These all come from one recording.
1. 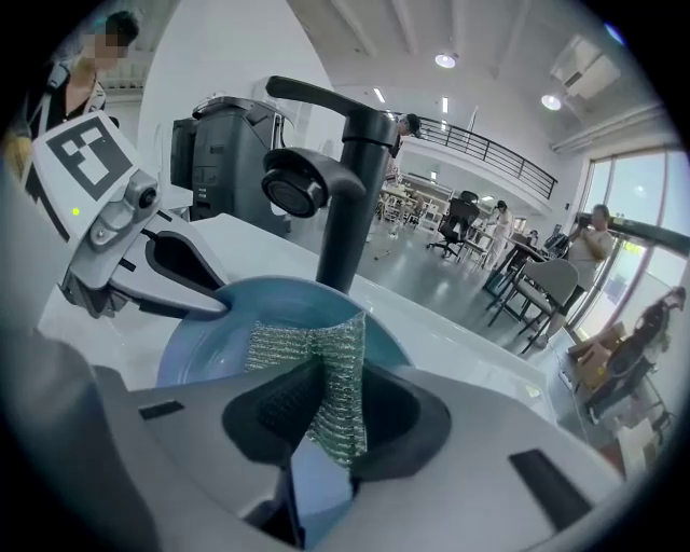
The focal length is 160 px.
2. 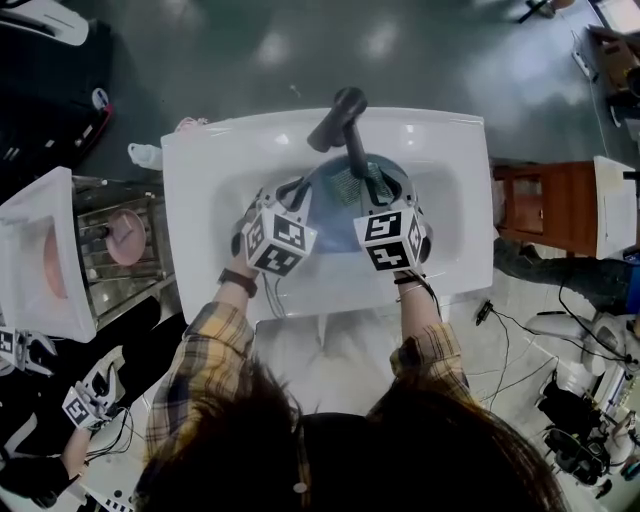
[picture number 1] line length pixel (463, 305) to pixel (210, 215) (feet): 7.0
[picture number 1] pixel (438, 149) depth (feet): 11.5
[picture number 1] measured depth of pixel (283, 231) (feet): 4.5
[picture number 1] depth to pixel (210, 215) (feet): 2.9
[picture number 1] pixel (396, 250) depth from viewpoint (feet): 6.7
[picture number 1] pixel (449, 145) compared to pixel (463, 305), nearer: pixel (463, 305)
